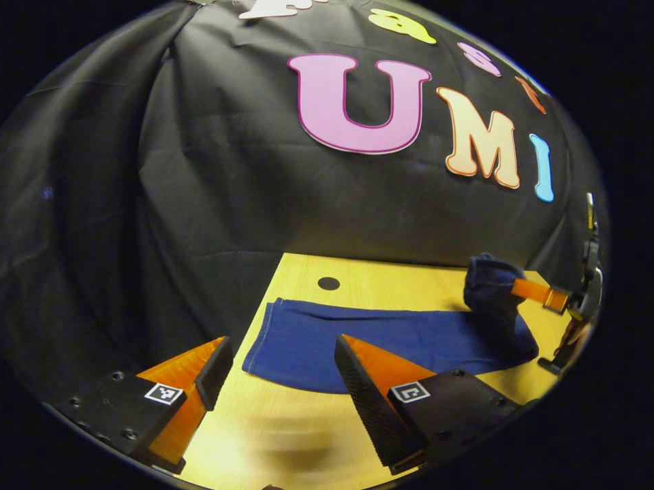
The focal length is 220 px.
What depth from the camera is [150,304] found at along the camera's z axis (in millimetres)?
495

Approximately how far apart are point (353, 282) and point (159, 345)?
681 millimetres

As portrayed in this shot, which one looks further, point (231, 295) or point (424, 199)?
point (231, 295)

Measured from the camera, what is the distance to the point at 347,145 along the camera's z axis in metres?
0.451

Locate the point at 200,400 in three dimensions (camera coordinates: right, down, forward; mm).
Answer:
(-50, 78, 59)

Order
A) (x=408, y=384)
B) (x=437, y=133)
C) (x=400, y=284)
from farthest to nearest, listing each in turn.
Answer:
(x=400, y=284) → (x=437, y=133) → (x=408, y=384)

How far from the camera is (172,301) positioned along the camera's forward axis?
0.565 m

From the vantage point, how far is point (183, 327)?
590 millimetres

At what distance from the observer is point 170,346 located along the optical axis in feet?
1.753

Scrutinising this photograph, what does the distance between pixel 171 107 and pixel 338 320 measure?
72.1 cm

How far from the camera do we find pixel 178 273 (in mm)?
568

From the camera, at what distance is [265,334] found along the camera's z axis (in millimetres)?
349

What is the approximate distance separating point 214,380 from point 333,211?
19.81 inches

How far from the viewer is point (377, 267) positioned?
2.057ft

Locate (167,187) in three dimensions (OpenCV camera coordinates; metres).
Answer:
(-0.427, -0.187, 0.462)

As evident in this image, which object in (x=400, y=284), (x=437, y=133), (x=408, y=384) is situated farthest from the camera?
(x=400, y=284)

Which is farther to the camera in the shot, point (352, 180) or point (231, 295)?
point (231, 295)

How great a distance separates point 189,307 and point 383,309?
0.619m

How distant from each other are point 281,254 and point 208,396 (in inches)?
22.36

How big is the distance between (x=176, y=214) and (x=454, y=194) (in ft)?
2.539

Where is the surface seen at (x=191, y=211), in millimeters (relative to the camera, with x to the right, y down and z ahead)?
(-376, -110, 518)

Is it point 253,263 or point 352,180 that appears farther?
point 253,263

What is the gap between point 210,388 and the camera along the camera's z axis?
74 millimetres
